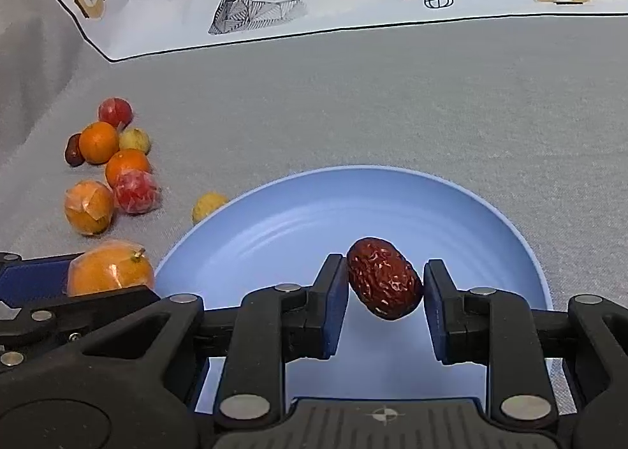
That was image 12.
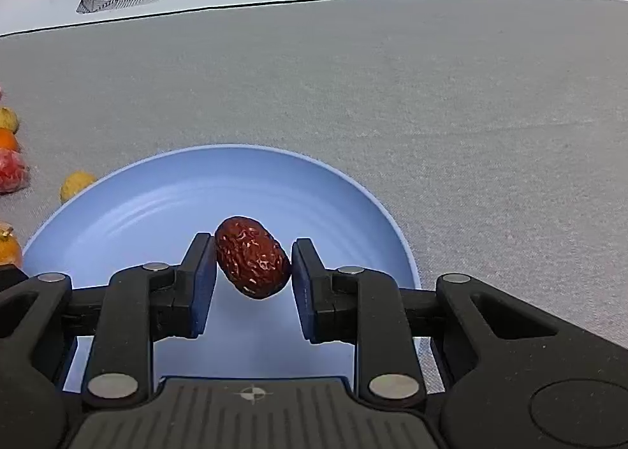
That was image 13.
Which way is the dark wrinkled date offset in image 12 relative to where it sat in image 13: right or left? right
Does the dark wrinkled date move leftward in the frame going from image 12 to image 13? yes
